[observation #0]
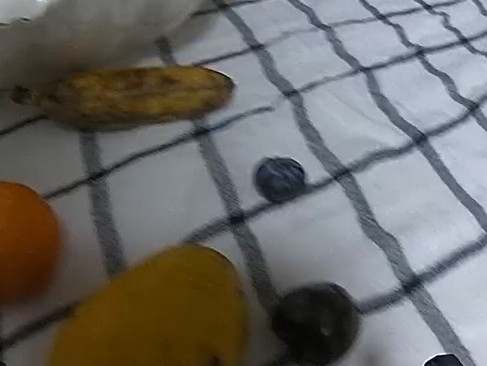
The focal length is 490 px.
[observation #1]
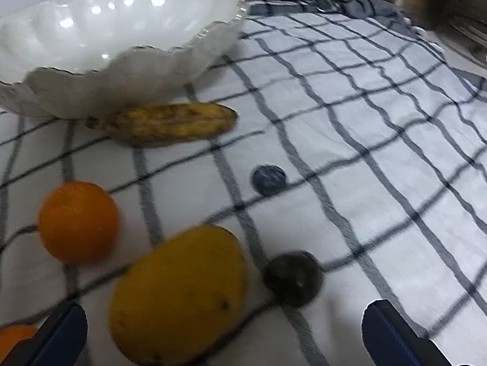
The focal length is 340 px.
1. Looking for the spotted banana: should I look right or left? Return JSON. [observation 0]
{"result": "left"}
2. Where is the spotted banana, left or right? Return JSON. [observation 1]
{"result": "left"}
